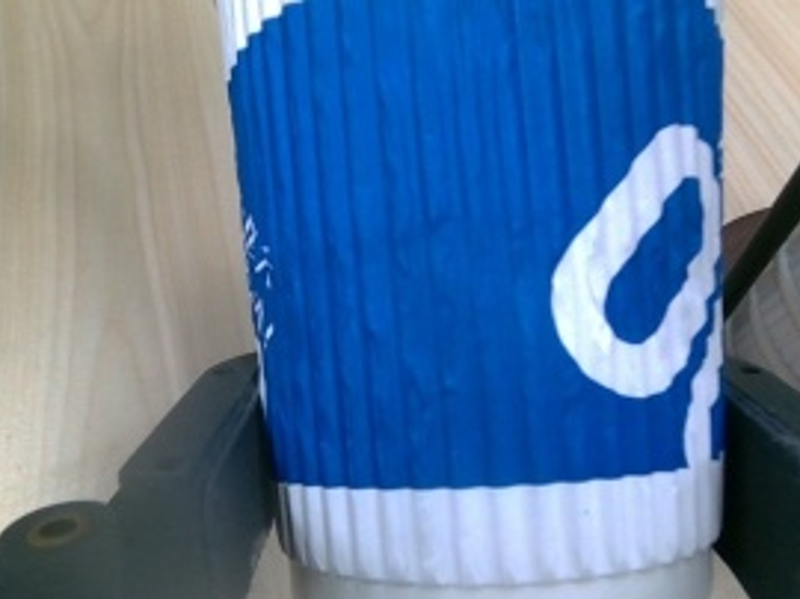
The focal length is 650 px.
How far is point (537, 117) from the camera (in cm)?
5.5
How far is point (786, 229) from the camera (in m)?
0.132
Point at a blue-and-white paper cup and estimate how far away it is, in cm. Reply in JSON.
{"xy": [481, 280], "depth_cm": 5.6}
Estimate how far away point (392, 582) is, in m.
0.060
